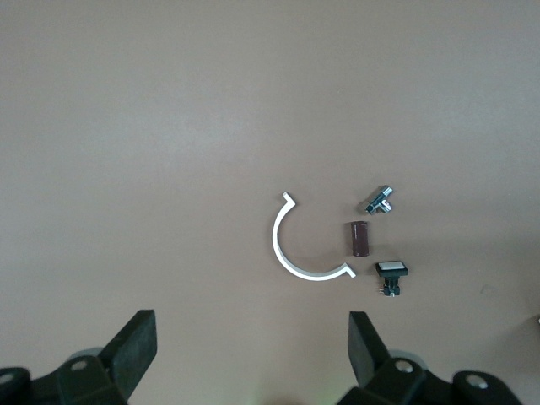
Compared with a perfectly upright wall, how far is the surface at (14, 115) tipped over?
roughly 90 degrees
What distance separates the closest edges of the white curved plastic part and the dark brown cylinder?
roughly 2.1 cm
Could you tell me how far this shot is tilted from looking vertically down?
roughly 9 degrees
